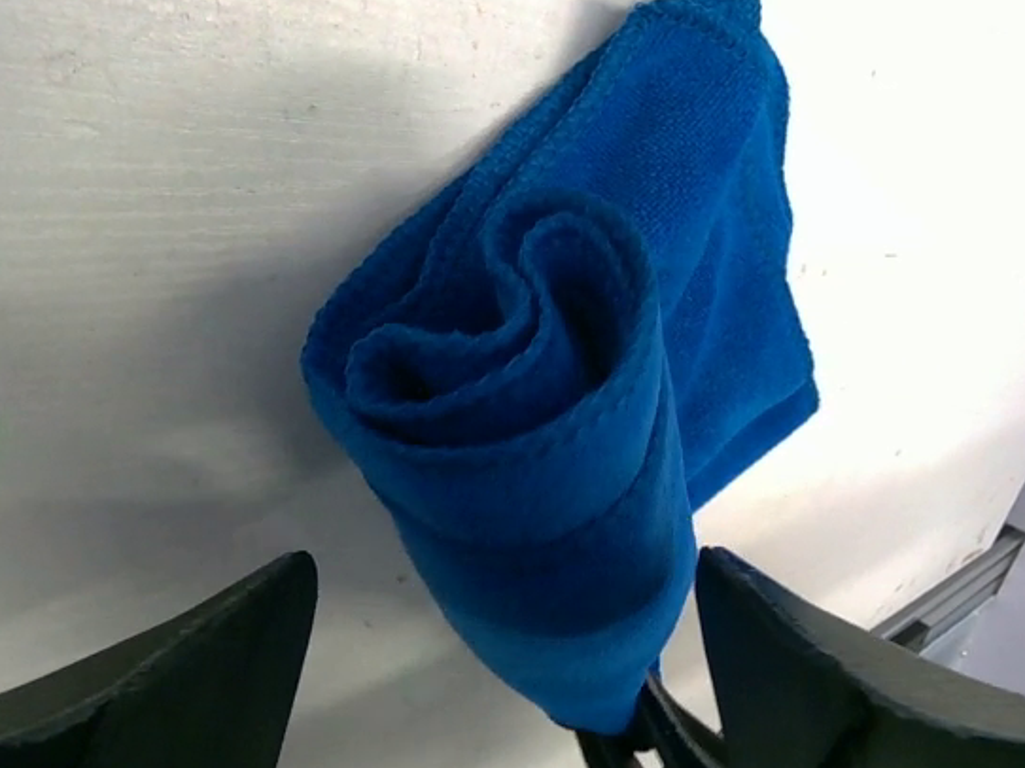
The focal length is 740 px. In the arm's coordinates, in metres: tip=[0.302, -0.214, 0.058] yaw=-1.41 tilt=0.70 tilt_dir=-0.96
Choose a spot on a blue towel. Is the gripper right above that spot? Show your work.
Blue towel: at (521, 475)
Where the gripper would land: (506, 557)
Error right in the picture ≈ -0.005 m (measured parallel to the ground, though from here the point appears right of the landing spot)
Error up in the picture ≈ 0.029 m
Picture right, in the arm's axes = (cos(yaw), sin(yaw)) = (cos(-1.41), sin(-1.41)) = (0.160, -0.987)
Picture up, in the arm's axes = (-sin(yaw), cos(yaw)) = (0.987, 0.160)
Move = error right × picture right + error up × picture up = -0.005 × (0.160, -0.987) + 0.029 × (0.987, 0.160) = (0.028, 0.010) m
Goal = tip + move = (0.302, -0.214) + (0.028, 0.010) = (0.330, -0.204) m
Length of the move = √(0.028² + 0.010²) = 0.030 m
Lined up (within 0.02 m)? 0.030 ≥ 0.02, so no
